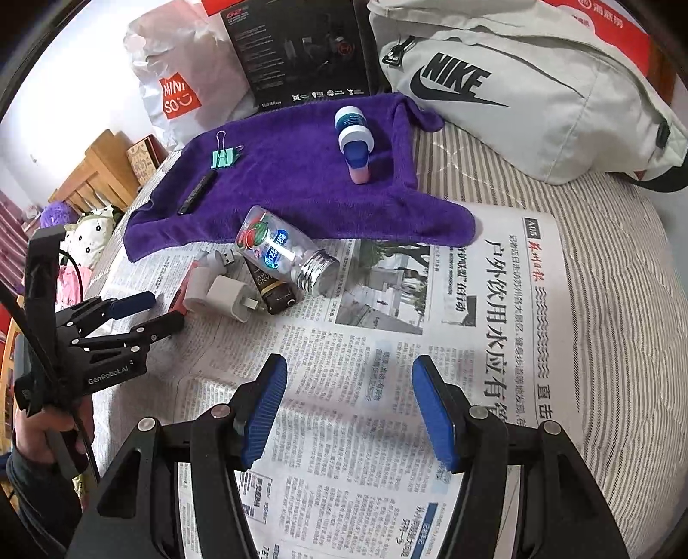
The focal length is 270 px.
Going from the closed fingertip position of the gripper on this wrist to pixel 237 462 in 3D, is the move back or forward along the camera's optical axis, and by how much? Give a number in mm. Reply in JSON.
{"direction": "back", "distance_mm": 69}

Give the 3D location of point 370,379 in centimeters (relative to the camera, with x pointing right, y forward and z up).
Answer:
(1.3, 15.8, -5.4)

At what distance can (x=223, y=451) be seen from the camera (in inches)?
2.26

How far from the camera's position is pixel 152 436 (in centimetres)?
5.4

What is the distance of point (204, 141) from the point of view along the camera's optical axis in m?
0.328

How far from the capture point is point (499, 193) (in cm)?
21.2

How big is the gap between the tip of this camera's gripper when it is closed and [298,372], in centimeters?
5.5

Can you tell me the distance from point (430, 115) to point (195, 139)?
1.192 ft

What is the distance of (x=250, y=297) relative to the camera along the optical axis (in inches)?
7.41

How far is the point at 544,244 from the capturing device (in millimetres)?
167

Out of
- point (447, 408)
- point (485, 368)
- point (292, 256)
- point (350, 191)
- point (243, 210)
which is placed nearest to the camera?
point (447, 408)

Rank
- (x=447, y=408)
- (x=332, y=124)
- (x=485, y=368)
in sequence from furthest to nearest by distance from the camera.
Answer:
(x=332, y=124), (x=485, y=368), (x=447, y=408)

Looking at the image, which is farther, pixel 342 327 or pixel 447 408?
pixel 342 327

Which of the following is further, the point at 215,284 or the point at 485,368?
the point at 215,284

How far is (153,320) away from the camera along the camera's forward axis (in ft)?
0.558

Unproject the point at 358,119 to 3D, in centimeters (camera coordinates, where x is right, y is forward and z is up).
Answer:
(0.9, 24.1, 18.6)

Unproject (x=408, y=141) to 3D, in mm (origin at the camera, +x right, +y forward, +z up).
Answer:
(55, 214, 141)

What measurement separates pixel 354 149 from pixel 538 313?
0.200 m

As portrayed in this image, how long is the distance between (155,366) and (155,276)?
0.119m

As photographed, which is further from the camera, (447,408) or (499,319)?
(499,319)

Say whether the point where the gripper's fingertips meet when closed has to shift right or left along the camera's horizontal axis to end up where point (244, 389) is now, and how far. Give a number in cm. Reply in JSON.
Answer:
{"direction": "left", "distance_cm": 3.9}

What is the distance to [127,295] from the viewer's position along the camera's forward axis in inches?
9.54

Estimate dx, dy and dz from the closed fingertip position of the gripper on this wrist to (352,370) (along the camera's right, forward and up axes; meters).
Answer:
(0.001, 0.034, -0.013)

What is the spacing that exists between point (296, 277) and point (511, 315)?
15.1 centimetres

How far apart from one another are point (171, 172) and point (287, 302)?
302mm

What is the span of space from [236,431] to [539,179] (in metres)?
0.323

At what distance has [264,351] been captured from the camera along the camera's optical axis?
0.180 m
